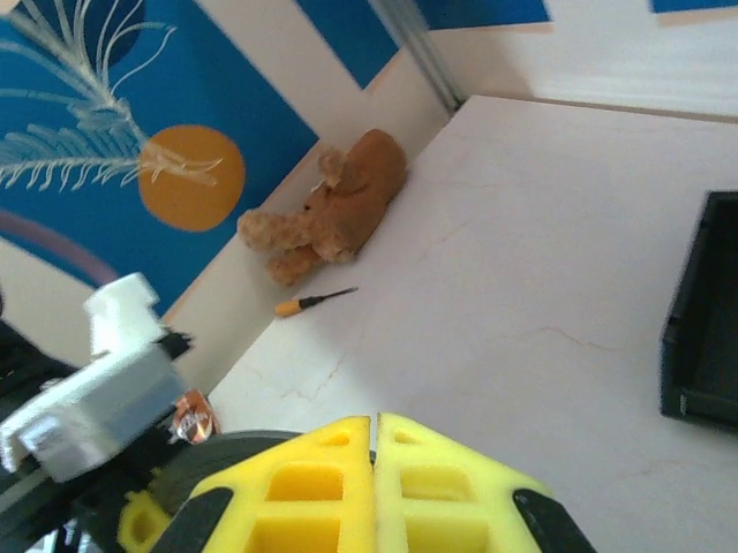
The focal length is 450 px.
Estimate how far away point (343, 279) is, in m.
0.726
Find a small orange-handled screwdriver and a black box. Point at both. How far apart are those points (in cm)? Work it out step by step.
Small orange-handled screwdriver: at (314, 302), depth: about 73.1 cm
Black box: at (703, 312), depth: about 36.7 cm
Difference in the image plane: about 36.1 cm
Depth difference = 73.1 - 36.7 = 36.4 cm
Total distance = sqrt(difference in the image plane^2 + depth difference^2) = sqrt(36.1^2 + 36.4^2) = 51.3 cm
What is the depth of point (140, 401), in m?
0.154
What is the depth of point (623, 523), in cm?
34.7
